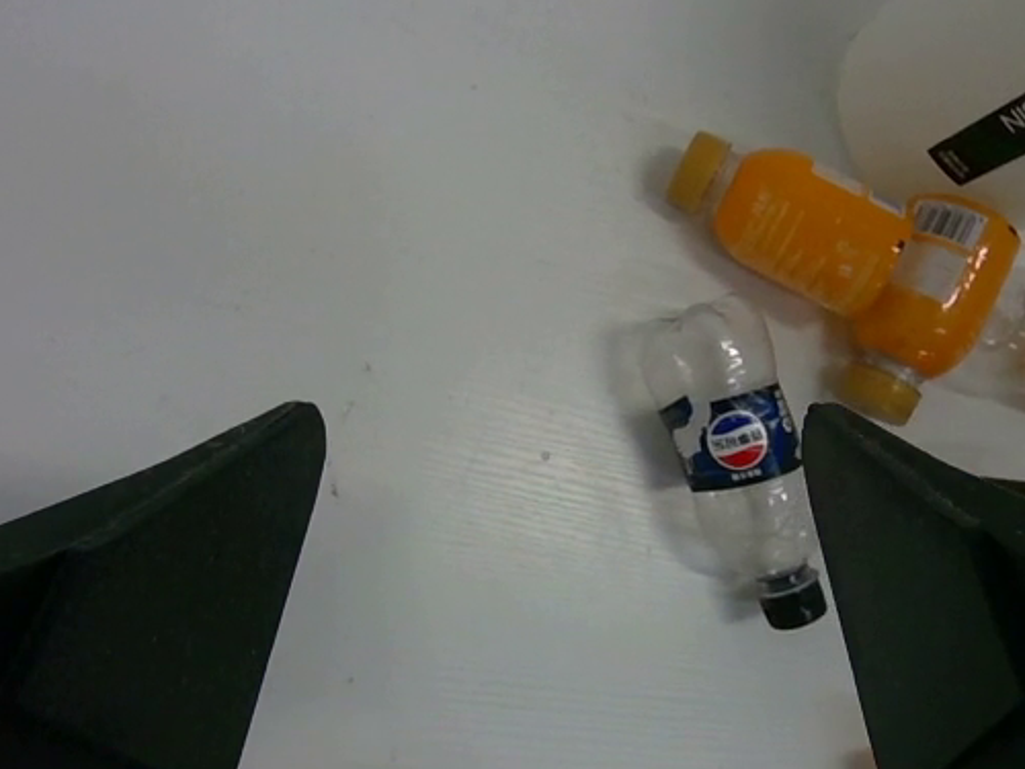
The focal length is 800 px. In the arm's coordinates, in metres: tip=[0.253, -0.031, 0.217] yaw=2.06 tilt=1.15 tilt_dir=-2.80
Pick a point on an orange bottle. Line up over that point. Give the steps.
Orange bottle: at (798, 222)
Going straight down, the gripper lands at: (425, 484)
Offset right in the image ~ 0.163 m
Offset up in the image ~ 0.123 m
Image right, in the arm's axes = (cos(yaw), sin(yaw)) = (cos(2.06), sin(2.06)) = (-0.470, 0.883)
Image up, in the arm's axes = (-sin(yaw), cos(yaw)) = (-0.883, -0.470)
Move = offset right * image right + offset up * image up = 0.163 * (-0.470, 0.883) + 0.123 * (-0.883, -0.470) = (-0.185, 0.086) m
New position = tip + move = (0.253, -0.031) + (-0.185, 0.086) = (0.068, 0.055) m
Length of the move = sqrt((-0.185)**2 + 0.086**2) = 0.204 m
Lined up before moving (within 0.02 m)? 0.204 >= 0.02, so no
